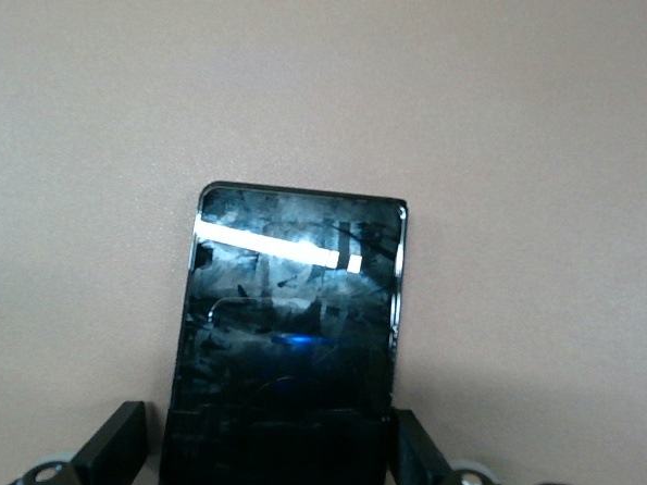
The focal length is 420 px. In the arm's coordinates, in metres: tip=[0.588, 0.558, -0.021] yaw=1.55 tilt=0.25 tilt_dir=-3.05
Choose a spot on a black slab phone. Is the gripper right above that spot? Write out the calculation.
Black slab phone: pixel (287, 348)
Going straight down, the gripper lands at: (274, 415)
Error right in the picture ≈ 0.007 m
Error up in the picture ≈ 0.028 m
Picture right, in the arm's axes = (cos(yaw), sin(yaw)) = (cos(1.55), sin(1.55)) = (0.021, 1.000)
Picture up, in the arm's axes = (-sin(yaw), cos(yaw)) = (-1.000, 0.021)
Move = error right * picture right + error up * picture up = 0.007 * (0.021, 1.000) + 0.028 * (-1.000, 0.021) = (-0.028, 0.008) m
Target = tip + move = (0.588, 0.558) + (-0.028, 0.008) = (0.560, 0.566) m
Length of the move = sqrt((-0.028)^2 + 0.008^2) = 0.029 m
Lined up (within 0.02 m)? 0.029 >= 0.02, so no
